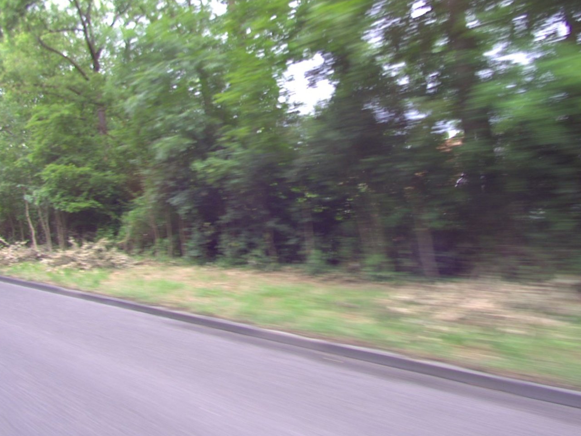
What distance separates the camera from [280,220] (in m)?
13.2

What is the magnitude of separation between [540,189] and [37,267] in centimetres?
1294

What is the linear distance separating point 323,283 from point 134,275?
5.04 meters

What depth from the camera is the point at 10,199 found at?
1900 centimetres

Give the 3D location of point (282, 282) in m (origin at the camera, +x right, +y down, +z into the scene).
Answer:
(-0.17, 1.25, 9.01)

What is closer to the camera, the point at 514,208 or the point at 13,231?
the point at 514,208

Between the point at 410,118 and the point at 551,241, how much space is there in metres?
2.77

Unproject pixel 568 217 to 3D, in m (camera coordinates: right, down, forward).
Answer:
(3.98, -0.01, 6.54)

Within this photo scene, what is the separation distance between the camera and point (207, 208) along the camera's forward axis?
13144mm

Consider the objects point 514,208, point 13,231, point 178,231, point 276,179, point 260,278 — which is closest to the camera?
point 514,208

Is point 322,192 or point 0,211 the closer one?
point 322,192

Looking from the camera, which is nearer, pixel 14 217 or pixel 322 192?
pixel 322 192

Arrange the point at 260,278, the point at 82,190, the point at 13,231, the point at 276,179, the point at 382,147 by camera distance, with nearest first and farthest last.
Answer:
the point at 382,147, the point at 260,278, the point at 276,179, the point at 82,190, the point at 13,231

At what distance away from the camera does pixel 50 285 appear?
33.5 feet

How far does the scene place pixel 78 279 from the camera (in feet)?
33.3

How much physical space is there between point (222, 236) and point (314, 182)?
458cm

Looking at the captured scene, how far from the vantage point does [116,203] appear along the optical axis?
66.2 feet

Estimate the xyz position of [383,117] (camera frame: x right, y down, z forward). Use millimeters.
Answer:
(1563, -1640, 7634)

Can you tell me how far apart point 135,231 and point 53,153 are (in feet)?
16.2

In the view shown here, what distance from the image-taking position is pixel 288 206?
1171 cm

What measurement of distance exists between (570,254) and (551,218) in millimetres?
552

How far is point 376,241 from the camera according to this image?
8705 millimetres

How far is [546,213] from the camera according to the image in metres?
7.05
